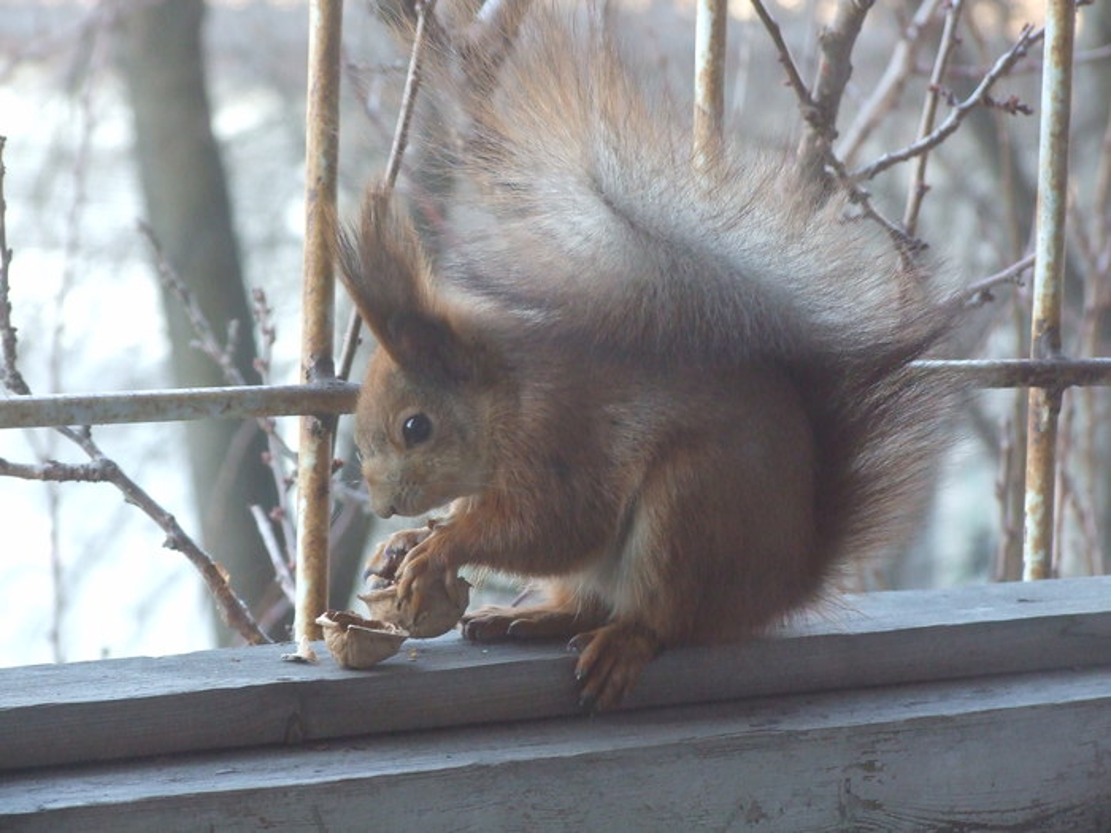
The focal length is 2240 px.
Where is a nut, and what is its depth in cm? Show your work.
Location: (429, 611)
Edges: (367, 608), (469, 602)
Size in pixels = sqrt((469 - 367)**2 + (608 - 602)**2) = 102 px
Real size ~ 3.3 cm
Distance = focal length * real size / size in pixels = 2240 * 3.3 / 102 = 72.5 cm
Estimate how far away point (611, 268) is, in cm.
73.5
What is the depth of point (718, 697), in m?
0.746
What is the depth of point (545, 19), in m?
0.727
